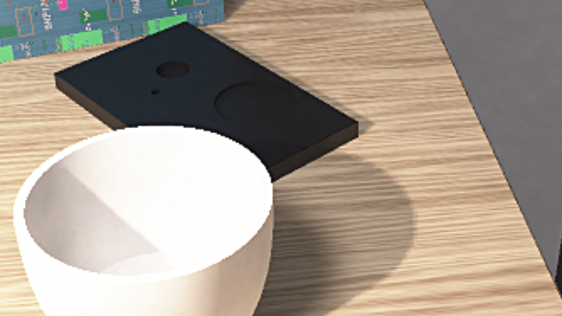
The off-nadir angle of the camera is 55°.
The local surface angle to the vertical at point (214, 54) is 90°.
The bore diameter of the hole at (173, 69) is 0.023 m.
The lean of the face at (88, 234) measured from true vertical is 15°.
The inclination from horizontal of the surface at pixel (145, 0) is 90°.
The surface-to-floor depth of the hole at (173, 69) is 0.005 m.
